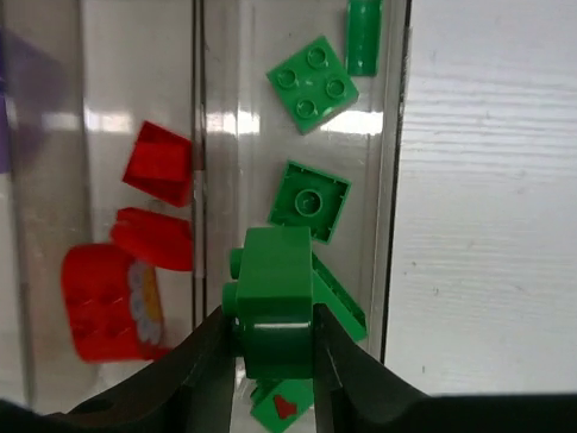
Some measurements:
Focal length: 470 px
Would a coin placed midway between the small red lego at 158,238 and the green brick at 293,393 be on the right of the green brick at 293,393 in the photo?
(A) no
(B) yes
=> A
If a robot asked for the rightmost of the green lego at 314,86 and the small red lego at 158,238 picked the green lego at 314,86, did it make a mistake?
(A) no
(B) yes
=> A
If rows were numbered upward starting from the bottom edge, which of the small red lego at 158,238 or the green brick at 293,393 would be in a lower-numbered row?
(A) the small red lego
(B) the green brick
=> B
